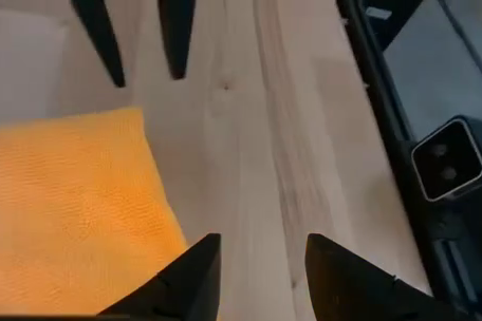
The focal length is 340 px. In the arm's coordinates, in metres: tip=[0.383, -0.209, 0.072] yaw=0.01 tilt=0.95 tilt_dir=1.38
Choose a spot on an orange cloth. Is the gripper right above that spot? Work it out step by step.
Orange cloth: pixel (37, 228)
Going straight down, the gripper lands at: (215, 311)
Offset right in the image ≈ -0.091 m
Offset up in the image ≈ 0.033 m
Image right, in the arm's axes = (cos(yaw), sin(yaw)) = (cos(0.01), sin(0.01)) = (1.000, 0.010)
Image up, in the arm's axes = (-sin(yaw), cos(yaw)) = (-0.010, 1.000)
Move = offset right * image right + offset up * image up = -0.091 * (1.000, 0.010) + 0.033 * (-0.010, 1.000) = (-0.091, 0.032) m
Target = tip + move = (0.383, -0.209) + (-0.091, 0.032) = (0.292, -0.177) m
Distance to move = sqrt((-0.091)^2 + 0.032^2) = 0.096 m
Lined up (within 0.02 m)? 0.096 >= 0.02, so no
